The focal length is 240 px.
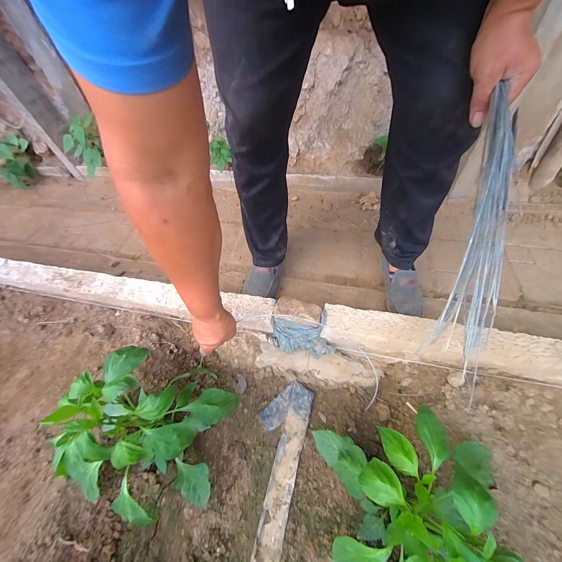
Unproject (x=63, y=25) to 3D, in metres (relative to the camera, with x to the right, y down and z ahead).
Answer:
(-0.144, -0.169, 0.160)

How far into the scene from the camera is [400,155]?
0.52 meters

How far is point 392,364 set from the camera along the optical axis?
0.62m

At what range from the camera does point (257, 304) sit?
25.04 inches

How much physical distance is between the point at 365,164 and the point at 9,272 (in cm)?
138.0

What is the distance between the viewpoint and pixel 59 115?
3.941 ft

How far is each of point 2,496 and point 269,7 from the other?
1.14 m

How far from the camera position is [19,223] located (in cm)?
114.6

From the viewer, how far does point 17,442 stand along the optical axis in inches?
24.48

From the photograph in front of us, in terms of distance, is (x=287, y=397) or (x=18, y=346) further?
(x=18, y=346)

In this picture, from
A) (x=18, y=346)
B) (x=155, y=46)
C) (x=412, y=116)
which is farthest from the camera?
(x=18, y=346)

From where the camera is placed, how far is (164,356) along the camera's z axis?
0.69 meters

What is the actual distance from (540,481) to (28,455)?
1.16m

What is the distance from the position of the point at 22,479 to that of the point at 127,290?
1.633 feet

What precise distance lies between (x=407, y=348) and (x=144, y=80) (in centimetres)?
63.6

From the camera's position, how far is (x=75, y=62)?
0.578ft

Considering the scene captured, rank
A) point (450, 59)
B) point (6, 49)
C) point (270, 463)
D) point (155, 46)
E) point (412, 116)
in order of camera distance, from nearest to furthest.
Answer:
point (155, 46)
point (450, 59)
point (412, 116)
point (270, 463)
point (6, 49)

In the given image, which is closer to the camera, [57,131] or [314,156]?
[314,156]

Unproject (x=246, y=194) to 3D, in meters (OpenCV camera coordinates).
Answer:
(-0.087, -0.220, 0.611)

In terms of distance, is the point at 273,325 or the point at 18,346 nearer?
the point at 273,325

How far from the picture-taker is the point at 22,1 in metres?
0.93

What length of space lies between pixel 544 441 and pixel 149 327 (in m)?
1.00

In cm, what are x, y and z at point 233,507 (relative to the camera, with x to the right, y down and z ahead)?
(-10.8, 51.6, 55.0)
